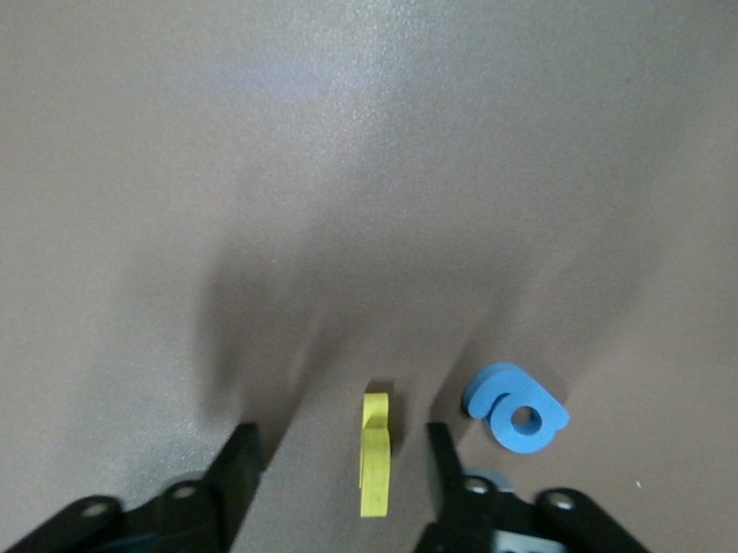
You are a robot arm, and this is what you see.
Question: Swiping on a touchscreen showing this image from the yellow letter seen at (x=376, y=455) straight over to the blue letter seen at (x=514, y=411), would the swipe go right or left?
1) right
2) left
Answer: 1)

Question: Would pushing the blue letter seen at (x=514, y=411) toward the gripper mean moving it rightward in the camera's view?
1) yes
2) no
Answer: 2)

